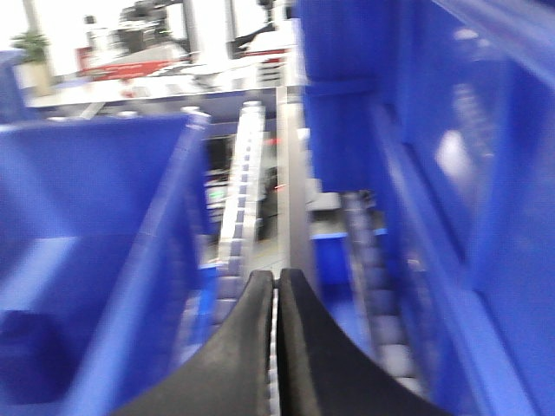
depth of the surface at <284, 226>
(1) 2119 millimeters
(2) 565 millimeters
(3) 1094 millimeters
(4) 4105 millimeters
(2) 565 millimeters
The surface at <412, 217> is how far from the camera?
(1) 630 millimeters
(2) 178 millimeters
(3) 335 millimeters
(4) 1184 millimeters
(3) 335 millimeters
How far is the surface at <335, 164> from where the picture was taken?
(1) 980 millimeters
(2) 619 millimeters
(2) 619 millimeters
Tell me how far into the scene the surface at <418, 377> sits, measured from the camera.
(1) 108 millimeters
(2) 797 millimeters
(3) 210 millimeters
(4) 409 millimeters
(4) 409 millimeters
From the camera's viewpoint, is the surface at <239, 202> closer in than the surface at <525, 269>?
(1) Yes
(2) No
(2) No
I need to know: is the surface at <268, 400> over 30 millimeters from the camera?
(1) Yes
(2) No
(1) Yes
